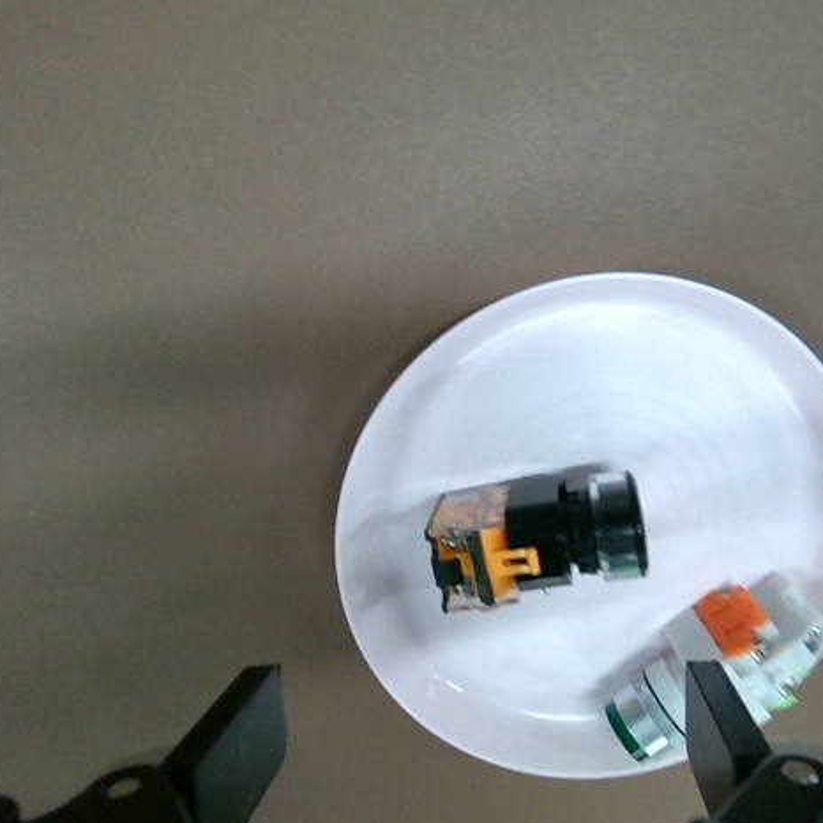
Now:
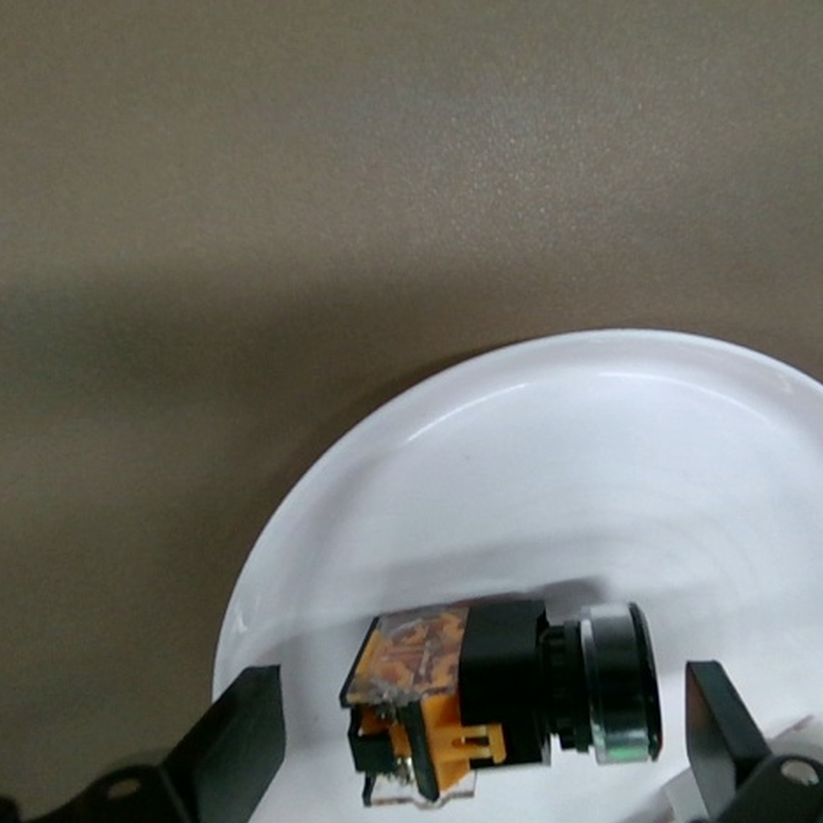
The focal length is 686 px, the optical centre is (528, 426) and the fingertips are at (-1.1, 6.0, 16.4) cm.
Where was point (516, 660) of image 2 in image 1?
[544, 506]
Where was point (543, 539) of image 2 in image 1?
[561, 434]
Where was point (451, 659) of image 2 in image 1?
[499, 510]
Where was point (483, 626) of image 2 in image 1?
[520, 488]
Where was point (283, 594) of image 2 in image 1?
[377, 478]
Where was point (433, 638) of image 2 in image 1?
[485, 502]
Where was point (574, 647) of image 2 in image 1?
[585, 501]
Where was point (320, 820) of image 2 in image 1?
[409, 648]
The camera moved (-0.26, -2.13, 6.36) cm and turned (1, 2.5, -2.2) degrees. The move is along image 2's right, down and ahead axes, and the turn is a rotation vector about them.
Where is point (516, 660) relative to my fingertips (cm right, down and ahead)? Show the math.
In image 1: (544, 506)
Lens distortion: small
Corrected for the turn = (544, 506) rotated by (-1, -2.5, 2.2) degrees = (511, 518)
Parallax in y = 518 - 660 = -142 px
Pixels from centre = 518 - 426 = 92 px
Depth = (focal length * move down - pixels from centre * move ahead) / parallax = (686 * (-2.13) - 92 * 6.36) / (-142) = (-1461.18 - 585.12) / (-142) = -2046.3 / (-142) = 14.4 cm
Right of the camera = (x - centre x) * depth / focal length = (516 - 528) * 14.4 / 686 = -0.3 cm
Down from the camera = (y - centre y) * depth / focal length = (660 - 426) * 14.4 / 686 = 4.9 cm
From the fingertips = (right, down, depth) - fingertips = (-0.3, 4.9, 14.4) - (-1.1, 6.0, 16.4) = (0.8, -1.1, -2.0) cm
Is that point where the fingertips would close? maybe
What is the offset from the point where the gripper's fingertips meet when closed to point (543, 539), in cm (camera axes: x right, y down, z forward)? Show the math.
In image 1: (561, 434)
Lens distortion: small
Corrected for the turn = (561, 434) rotated by (-1, -2.5, 2.2) degrees = (530, 447)
Parallax in y = 447 - 539 = -92 px
Pixels from centre = 447 - 426 = 21 px
Depth = (focal length * move down - pixels from centre * move ahead) / parallax = (686 * (-2.13) - 21 * 6.36) / (-92) = (-1461.18 - 133.56) / (-92) = -1594.74 / (-92) = 17.3 cm
Right of the camera = (x - centre x) * depth / focal length = (543 - 528) * 17.3 / 686 = 0.4 cm
Down from the camera = (y - centre y) * depth / focal length = (539 - 426) * 17.3 / 686 = 2.8 cm
From the fingertips = (right, down, depth) - fingertips = (0.4, 2.8, 17.3) - (-1.1, 6.0, 16.4) = (1.5, -3.2, 0.9) cm
Is that point where the fingertips would close? no
